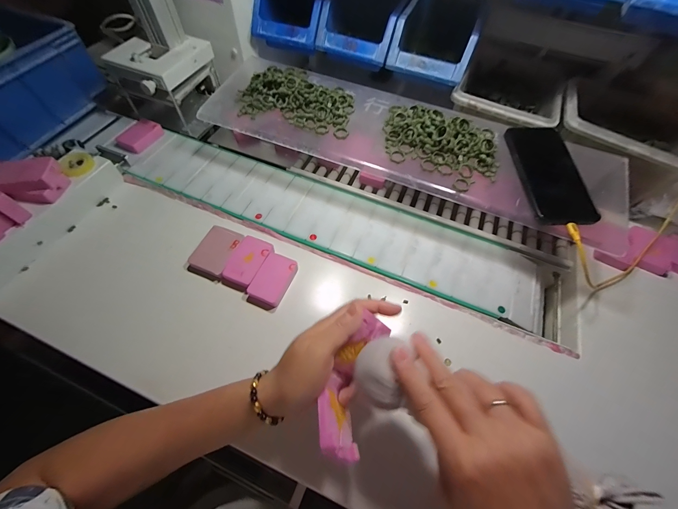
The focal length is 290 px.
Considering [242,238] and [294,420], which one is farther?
[242,238]

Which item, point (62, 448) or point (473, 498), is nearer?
point (473, 498)

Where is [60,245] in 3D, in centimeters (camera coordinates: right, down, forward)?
(-40.8, -1.3, 42.0)

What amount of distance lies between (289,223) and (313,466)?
1.026 ft

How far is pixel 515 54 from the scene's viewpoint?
526mm

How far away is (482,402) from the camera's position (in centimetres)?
20.9

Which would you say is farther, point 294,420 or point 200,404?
point 294,420

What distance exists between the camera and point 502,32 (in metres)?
0.516

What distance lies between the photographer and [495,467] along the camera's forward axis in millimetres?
173

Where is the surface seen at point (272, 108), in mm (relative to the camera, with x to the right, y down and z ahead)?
(-101, -223, 439)

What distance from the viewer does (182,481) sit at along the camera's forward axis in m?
0.412

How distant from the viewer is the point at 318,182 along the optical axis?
50.2 centimetres

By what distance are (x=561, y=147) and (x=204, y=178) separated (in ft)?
1.811

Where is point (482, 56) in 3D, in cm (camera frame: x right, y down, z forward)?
(27.4, -37.9, 54.9)

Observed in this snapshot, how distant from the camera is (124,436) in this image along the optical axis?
258mm

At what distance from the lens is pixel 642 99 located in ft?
1.522

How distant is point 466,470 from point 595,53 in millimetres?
651

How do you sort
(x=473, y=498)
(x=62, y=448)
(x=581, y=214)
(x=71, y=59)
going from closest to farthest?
1. (x=473, y=498)
2. (x=62, y=448)
3. (x=581, y=214)
4. (x=71, y=59)

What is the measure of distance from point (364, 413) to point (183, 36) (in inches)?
26.44

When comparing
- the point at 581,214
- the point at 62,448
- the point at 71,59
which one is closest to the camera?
the point at 62,448

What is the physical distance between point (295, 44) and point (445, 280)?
0.458 meters

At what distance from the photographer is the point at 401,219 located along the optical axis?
465 mm

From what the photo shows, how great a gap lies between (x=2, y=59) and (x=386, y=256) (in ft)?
2.098
